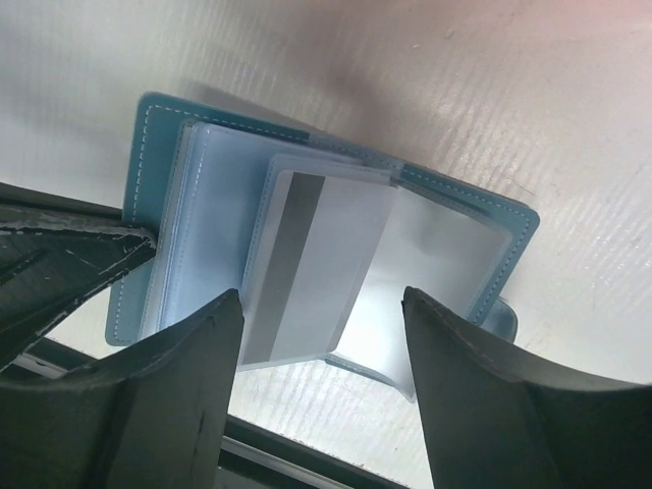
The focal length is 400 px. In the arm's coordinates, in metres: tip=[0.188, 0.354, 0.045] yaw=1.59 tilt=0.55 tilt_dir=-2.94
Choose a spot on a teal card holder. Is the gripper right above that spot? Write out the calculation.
Teal card holder: pixel (154, 142)
Going straight down, the gripper lands at: (325, 288)
Error right in the image ≈ -0.051 m
Error up in the image ≈ 0.057 m
Image right, in the arm's axes = (cos(yaw), sin(yaw)) = (cos(1.59), sin(1.59)) = (-0.019, 1.000)
Image up, in the arm's axes = (-sin(yaw), cos(yaw)) = (-1.000, -0.019)
Move = error right × image right + error up × image up = -0.051 × (-0.019, 1.000) + 0.057 × (-1.000, -0.019) = (-0.056, -0.052) m
Goal = tip + move = (0.188, 0.354) + (-0.056, -0.052) = (0.132, 0.302) m
Distance to move = √((-0.056)² + (-0.052)²) = 0.076 m
Lined up (within 0.02 m)? 0.076 ≥ 0.02, so no
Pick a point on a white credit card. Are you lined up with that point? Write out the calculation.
White credit card: pixel (332, 259)
Going straight down, the gripper lands at: (325, 288)
Error right in the image ≈ 0.003 m
Error up in the image ≈ 0.012 m
Image right, in the arm's axes = (cos(yaw), sin(yaw)) = (cos(1.59), sin(1.59)) = (-0.019, 1.000)
Image up, in the arm's axes = (-sin(yaw), cos(yaw)) = (-1.000, -0.019)
Move = error right × image right + error up × image up = 0.003 × (-0.019, 1.000) + 0.012 × (-1.000, -0.019) = (-0.012, 0.003) m
Goal = tip + move = (0.188, 0.354) + (-0.012, 0.003) = (0.176, 0.357) m
Distance to move = √((-0.012)² + 0.003²) = 0.012 m
Lined up (within 0.02 m)? 0.012 < 0.02, so yes
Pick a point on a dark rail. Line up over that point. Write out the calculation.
Dark rail: pixel (306, 459)
Going straight down, the gripper lands at: (325, 288)
Error right in the image ≈ -0.015 m
Error up in the image ≈ -0.122 m
Image right, in the arm's axes = (cos(yaw), sin(yaw)) = (cos(1.59), sin(1.59)) = (-0.019, 1.000)
Image up, in the arm's axes = (-sin(yaw), cos(yaw)) = (-1.000, -0.019)
Move = error right × image right + error up × image up = -0.015 × (-0.019, 1.000) + (-0.122) × (-1.000, -0.019) = (0.122, -0.013) m
Goal = tip + move = (0.188, 0.354) + (0.122, -0.013) = (0.310, 0.341) m
Distance to move = √(0.122² + (-0.013)²) = 0.123 m
Lined up to begin with (within 0.02 m)? 0.123 ≥ 0.02, so no
